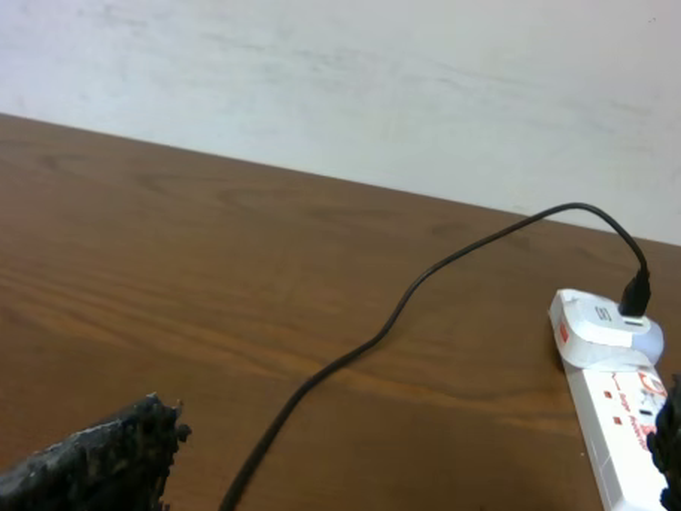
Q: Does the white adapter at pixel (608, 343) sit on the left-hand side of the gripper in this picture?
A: no
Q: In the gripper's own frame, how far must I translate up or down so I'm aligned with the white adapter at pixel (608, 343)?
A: Move the gripper 0.113 meters down.
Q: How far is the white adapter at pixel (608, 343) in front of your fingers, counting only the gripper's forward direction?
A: 0.207 meters in the pointing direction.
